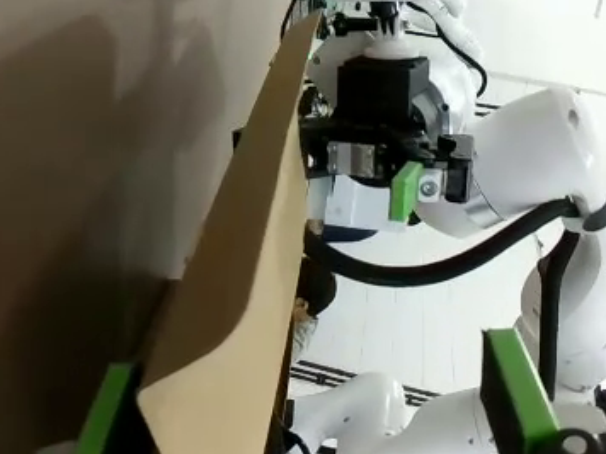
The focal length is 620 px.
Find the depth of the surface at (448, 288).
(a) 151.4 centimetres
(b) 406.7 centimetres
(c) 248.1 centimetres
b
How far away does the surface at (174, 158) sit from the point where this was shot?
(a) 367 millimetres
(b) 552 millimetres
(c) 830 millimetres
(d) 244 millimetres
a
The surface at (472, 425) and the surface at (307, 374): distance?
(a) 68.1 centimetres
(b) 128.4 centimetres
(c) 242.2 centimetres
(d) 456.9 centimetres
c
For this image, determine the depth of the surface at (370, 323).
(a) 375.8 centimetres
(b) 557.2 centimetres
a
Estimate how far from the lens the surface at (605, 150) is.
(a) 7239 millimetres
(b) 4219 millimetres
b
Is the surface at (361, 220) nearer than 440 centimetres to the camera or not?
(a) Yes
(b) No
a
